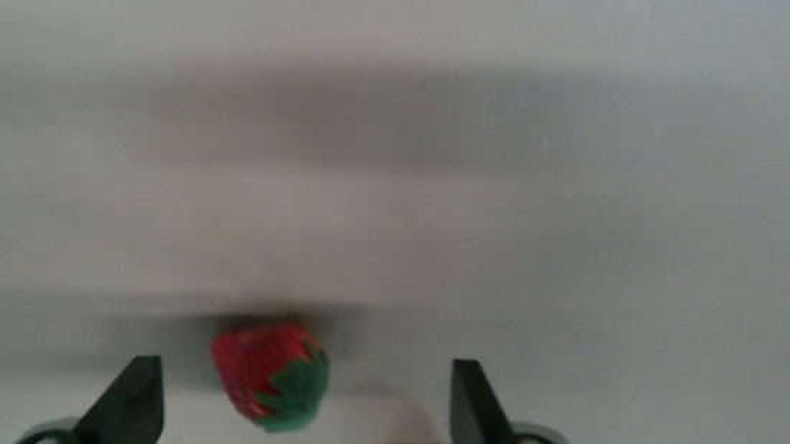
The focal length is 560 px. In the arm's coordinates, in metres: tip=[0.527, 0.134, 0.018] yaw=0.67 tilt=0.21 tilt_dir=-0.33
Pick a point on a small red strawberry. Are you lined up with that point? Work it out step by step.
Small red strawberry: at (273, 365)
Where the gripper would land: (310, 361)
Gap right in the picture ≈ -0.011 m
Gap up in the picture ≈ 0.000 m
Picture right, in the arm's axes = (cos(yaw), sin(yaw)) = (cos(0.67), sin(0.67)) = (0.784, 0.621)
Picture up, in the arm's axes = (-sin(yaw), cos(yaw)) = (-0.621, 0.784)
Move = gap right * picture right + gap up * picture up = -0.011 * (0.784, 0.621) + 0.000 * (-0.621, 0.784) = (-0.009, -0.007) m
New position = tip + move = (0.527, 0.134) + (-0.009, -0.007) = (0.518, 0.127) m
Distance to move = sqrt((-0.009)^2 + (-0.007)^2) = 0.011 m
Lined up (within 0.02 m)? 0.011 < 0.02, so yes
